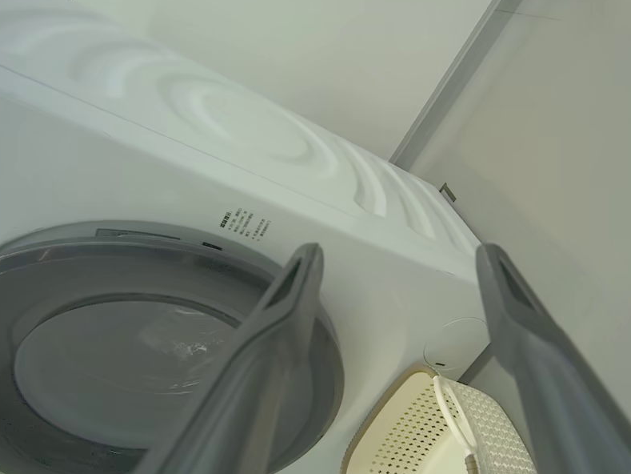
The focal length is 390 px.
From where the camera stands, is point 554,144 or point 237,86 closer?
point 554,144

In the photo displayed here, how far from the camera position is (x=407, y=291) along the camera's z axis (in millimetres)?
514

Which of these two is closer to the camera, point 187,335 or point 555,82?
point 187,335

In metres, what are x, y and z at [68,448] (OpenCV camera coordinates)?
(-0.350, 0.303, 0.598)

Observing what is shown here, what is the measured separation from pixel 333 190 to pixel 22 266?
1.178 feet

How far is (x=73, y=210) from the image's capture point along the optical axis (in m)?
0.435

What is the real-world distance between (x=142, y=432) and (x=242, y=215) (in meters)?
0.415

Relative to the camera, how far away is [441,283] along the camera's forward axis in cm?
51.4

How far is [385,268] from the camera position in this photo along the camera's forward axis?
1.620 ft

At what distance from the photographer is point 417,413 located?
607 millimetres

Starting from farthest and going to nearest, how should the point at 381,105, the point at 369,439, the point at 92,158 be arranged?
the point at 381,105
the point at 369,439
the point at 92,158

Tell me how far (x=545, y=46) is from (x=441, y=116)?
35.7 centimetres

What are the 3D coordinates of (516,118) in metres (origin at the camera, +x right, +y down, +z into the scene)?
(0.428, -0.257, 0.782)

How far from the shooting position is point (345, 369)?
0.571 meters

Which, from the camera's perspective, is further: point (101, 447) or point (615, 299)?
point (101, 447)

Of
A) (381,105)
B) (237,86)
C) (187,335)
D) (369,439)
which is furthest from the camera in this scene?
(381,105)

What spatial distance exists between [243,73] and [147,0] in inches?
8.89

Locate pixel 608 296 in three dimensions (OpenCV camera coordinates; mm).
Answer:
(386, 78, 453)

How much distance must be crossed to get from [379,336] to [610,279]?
326 millimetres

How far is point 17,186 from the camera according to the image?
0.413 meters

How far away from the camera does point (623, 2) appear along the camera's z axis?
609 mm

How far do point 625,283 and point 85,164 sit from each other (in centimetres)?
62.8

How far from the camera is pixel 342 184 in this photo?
2.043 feet
